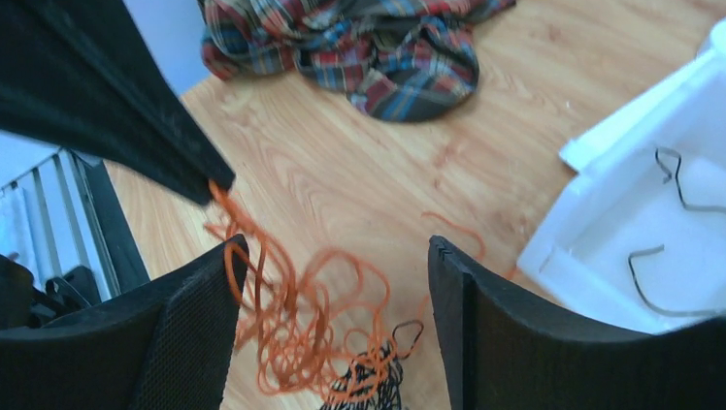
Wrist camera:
Between the spot at pixel [641, 229] and the spot at pixel [340, 19], what's closest to the camera?
spot at pixel [641, 229]
Give the depth of the spot at pixel [216, 12] relative to the camera. Report lengths in inches. Just the number.
17.4
Estimate how far from the lens the spot at pixel [200, 102] is. Report lengths in inches. Just the number.
20.1
